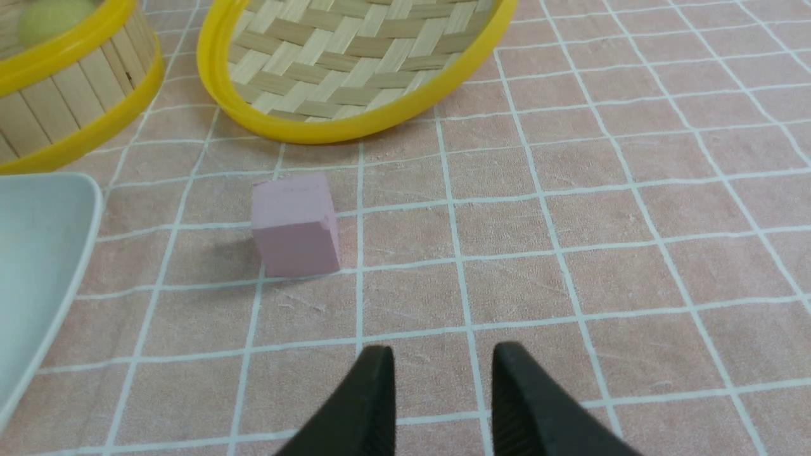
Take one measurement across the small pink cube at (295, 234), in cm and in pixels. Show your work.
Physical size ≈ 4.8 cm
Opposite edges: (287, 178), (301, 276)
Size in the image = √((301 − 287)² + (276 − 178)²) = 99 px
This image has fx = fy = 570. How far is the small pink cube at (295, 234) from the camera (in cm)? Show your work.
Distance = focal length × physical size ÷ size in the image = 570 × 4.8 ÷ 99 = 27.6 cm
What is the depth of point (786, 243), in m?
0.267
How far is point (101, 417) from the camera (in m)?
0.235
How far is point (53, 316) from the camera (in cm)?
26.9
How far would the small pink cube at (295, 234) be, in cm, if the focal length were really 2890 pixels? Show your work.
Distance = focal length × physical size ÷ size in the image = 2890 × 4.8 ÷ 99 = 140.1 cm
